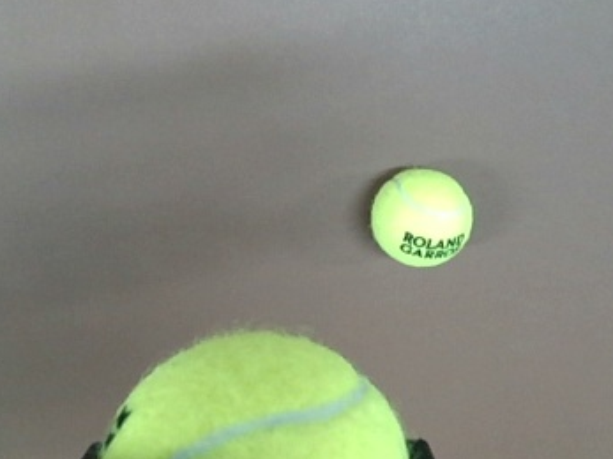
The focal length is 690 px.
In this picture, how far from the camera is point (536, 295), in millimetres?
Approximately 521 millimetres.

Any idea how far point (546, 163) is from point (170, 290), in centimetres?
Approximately 29.3 centimetres.

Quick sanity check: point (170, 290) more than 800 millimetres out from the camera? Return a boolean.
False

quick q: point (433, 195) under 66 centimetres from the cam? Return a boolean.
True

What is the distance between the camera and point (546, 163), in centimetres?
Approximately 48.9 centimetres.

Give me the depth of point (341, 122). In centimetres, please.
Approximately 48.0 centimetres.

